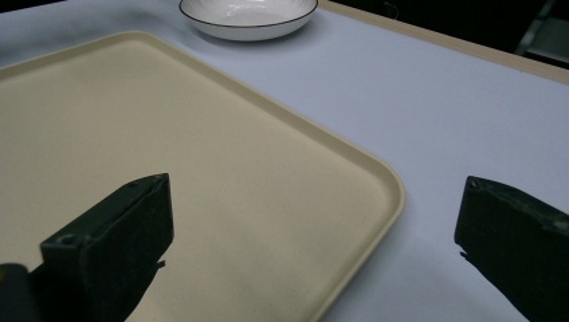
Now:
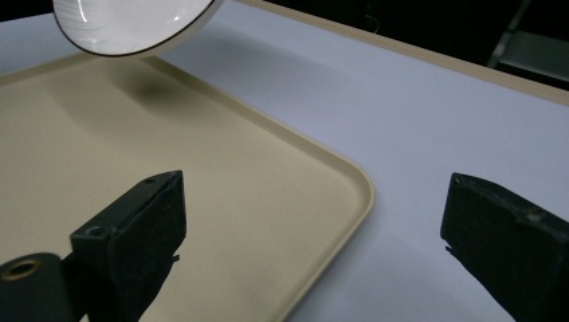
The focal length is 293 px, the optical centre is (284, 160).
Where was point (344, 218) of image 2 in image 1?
[371, 220]
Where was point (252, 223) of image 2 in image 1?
[274, 224]
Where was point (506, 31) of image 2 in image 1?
[536, 18]
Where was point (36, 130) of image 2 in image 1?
[51, 121]
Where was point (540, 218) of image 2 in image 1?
on the gripper
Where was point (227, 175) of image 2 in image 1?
[246, 171]
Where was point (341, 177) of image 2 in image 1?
[367, 176]
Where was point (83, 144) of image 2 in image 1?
[98, 136]
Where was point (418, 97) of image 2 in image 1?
[448, 89]
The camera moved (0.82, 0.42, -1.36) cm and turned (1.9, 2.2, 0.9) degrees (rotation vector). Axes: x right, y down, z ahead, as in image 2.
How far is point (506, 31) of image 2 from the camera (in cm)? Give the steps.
Same point in image 1: (536, 18)
Lens distortion: small
Corrected for the turn = (536, 18) rotated by (-1.9, -2.2, -0.9) degrees = (511, 30)
Parallax in x = 511 - 506 = 5 px, too small to triangulate
Depth ≈ 121.5 cm
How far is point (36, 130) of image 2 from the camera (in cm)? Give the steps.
Same point in image 1: (51, 121)
Lens distortion: small
Corrected for the turn = (51, 121) rotated by (-1.9, -2.2, -0.9) degrees = (32, 134)
Parallax in x = 32 - 36 = -4 px, too small to triangulate
Depth ≈ 26.4 cm
